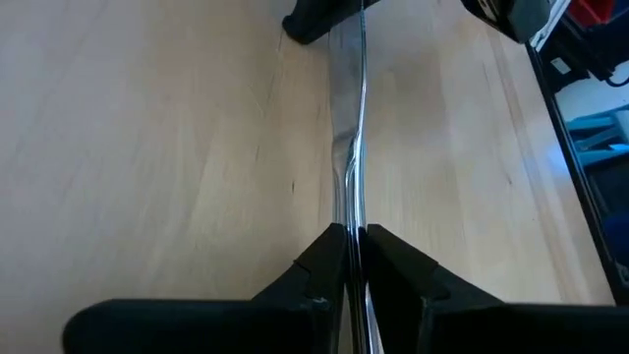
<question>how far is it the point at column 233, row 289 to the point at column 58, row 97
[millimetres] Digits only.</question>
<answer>73</answer>
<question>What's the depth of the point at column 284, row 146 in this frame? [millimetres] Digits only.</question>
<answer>124</answer>
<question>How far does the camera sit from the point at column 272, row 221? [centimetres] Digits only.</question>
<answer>11.1</answer>
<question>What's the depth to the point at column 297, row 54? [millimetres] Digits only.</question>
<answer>146</answer>
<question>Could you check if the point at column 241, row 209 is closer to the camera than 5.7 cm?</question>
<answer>No</answer>
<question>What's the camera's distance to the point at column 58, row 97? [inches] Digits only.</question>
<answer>3.5</answer>
